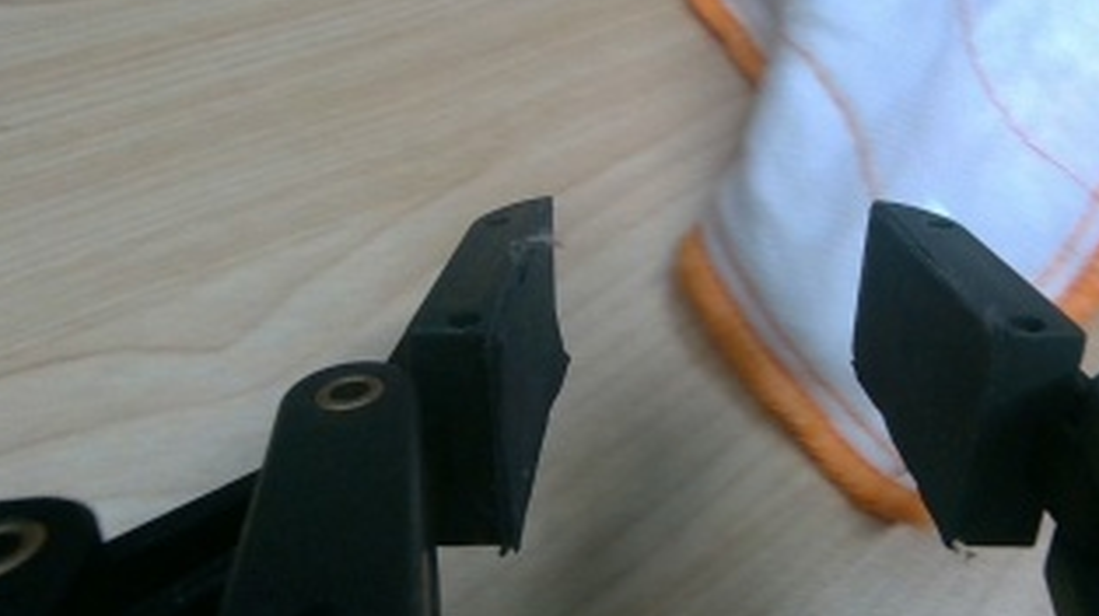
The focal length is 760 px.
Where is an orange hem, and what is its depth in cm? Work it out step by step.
Position in the image: (880, 495)
Edges: (681, 258), (897, 520)
Apparent span = √((897 − 681)² + (520 − 258)²) = 340 px
True span ≈ 6.0 cm
Depth = focal length × true span / apparent span = 760 × 6.0 / 340 = 13.4 cm
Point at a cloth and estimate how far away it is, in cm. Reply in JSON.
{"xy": [1041, 8], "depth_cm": 19.2}
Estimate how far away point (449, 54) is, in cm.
17.8
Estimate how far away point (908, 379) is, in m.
0.088
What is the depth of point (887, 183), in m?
0.157
